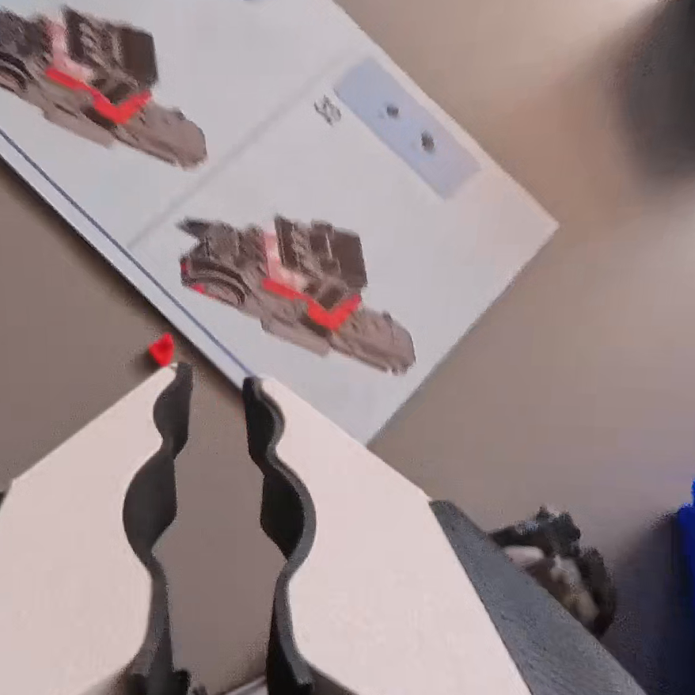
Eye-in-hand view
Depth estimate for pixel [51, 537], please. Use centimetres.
Roughly 7.8 centimetres from the viewpoint.
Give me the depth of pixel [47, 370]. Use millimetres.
Looks like 174 millimetres.
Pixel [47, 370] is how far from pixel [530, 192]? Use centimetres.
The distance is about 17.8 centimetres.
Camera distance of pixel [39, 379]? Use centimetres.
It's about 17.3 centimetres away.
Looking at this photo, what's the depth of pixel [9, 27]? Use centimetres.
20.0 centimetres or so.
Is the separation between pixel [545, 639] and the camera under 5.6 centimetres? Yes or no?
No
